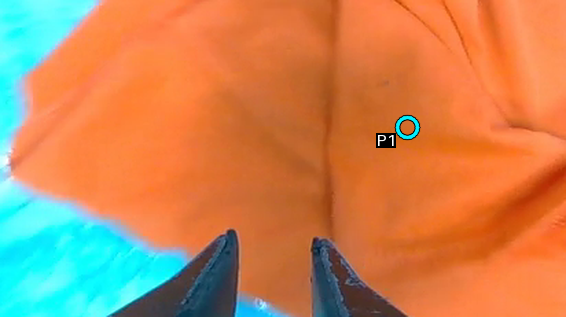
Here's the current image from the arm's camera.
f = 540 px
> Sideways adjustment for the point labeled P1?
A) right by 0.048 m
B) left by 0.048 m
A)
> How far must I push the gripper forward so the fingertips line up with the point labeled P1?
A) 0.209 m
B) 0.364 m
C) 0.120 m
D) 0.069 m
D)
